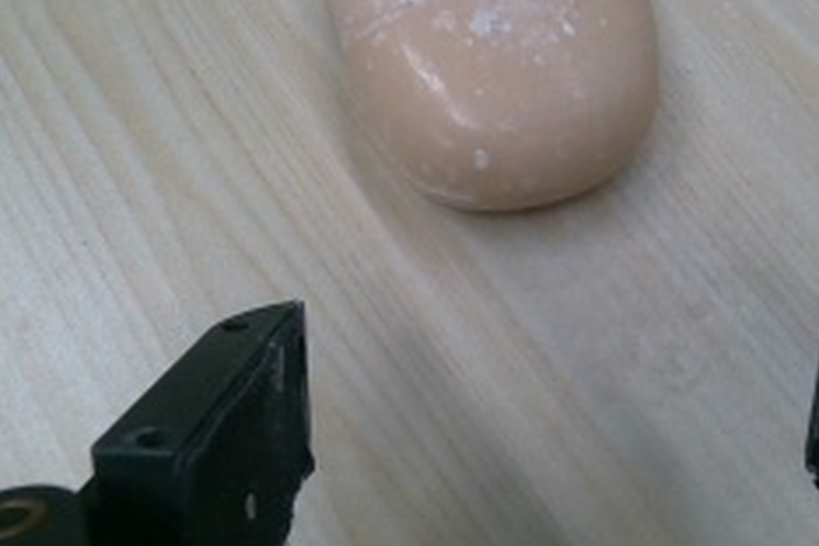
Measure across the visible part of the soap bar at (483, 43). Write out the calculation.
Real size ≈ 5.6 cm
Edge pixels: (341, 43), (656, 43)
Size in the image = 656 - 341 = 315 px
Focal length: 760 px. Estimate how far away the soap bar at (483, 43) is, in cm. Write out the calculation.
Depth = focal length · real size / size in the image = 760 · 5.6 / 315 = 13.5 cm
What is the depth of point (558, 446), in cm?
13.4
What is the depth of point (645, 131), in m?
0.137
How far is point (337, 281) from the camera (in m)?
0.143
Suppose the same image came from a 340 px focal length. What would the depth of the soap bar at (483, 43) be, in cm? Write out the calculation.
Depth = focal length · real size / size in the image = 340 · 5.6 / 315 = 6.0 cm
